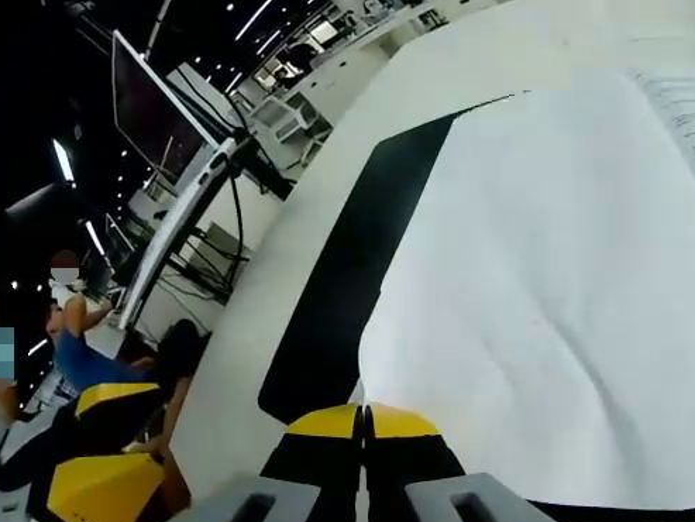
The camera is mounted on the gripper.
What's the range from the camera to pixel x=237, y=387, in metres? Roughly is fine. Somewhere near 0.25 m.
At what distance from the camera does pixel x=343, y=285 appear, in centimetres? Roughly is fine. It's 23 cm away.
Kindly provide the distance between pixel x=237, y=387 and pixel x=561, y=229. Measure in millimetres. It's about 282 mm.
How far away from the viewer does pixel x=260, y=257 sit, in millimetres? Roughly 396 mm.
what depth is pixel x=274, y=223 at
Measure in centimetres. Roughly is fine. Maybe 44 cm.
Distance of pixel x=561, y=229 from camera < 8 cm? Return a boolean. false
